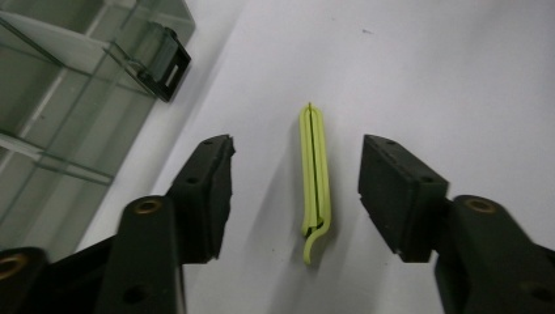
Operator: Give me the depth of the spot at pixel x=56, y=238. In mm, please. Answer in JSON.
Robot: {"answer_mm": 117}
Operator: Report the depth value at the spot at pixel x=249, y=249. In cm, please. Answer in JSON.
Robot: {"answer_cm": 12.4}
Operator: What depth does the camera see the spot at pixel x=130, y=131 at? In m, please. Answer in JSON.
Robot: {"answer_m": 0.138}
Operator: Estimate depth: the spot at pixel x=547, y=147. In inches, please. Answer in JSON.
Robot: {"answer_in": 4.9}
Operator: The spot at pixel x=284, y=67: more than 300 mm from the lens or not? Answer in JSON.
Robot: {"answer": false}
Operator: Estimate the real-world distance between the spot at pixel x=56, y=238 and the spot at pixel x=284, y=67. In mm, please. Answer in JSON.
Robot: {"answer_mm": 129}
